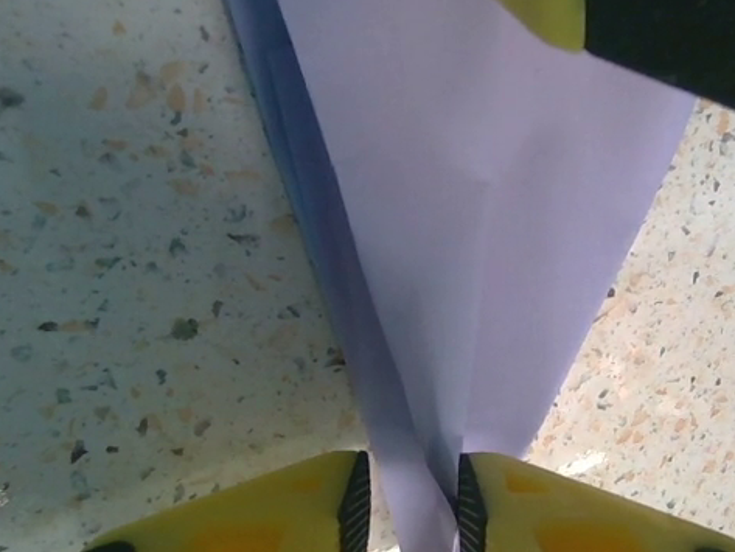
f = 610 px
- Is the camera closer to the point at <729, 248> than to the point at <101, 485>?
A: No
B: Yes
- A: No
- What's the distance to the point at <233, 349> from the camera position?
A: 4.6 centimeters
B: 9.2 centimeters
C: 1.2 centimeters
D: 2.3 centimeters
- B: 9.2 centimeters
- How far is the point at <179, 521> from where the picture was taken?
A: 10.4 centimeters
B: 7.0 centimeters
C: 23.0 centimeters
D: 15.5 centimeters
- B: 7.0 centimeters
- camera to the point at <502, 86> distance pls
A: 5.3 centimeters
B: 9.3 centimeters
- B: 9.3 centimeters
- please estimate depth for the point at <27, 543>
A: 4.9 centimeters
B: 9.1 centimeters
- B: 9.1 centimeters
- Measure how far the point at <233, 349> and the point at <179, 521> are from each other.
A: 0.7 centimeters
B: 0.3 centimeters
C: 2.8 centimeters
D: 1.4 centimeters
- C: 2.8 centimeters
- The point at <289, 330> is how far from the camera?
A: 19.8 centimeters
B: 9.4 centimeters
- B: 9.4 centimeters
